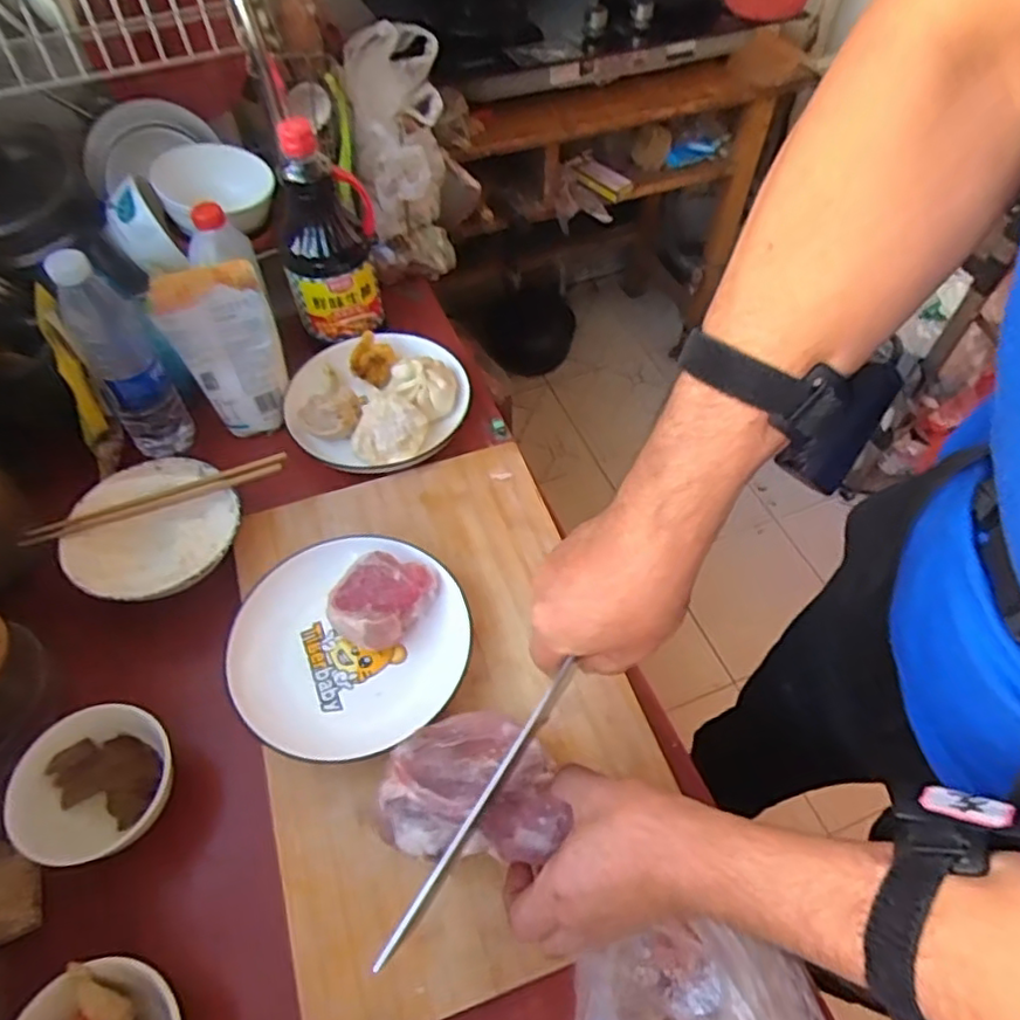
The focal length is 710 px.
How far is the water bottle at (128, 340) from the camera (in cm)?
71.8
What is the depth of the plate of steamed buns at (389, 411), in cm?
79.2
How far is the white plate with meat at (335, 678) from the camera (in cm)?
60.3
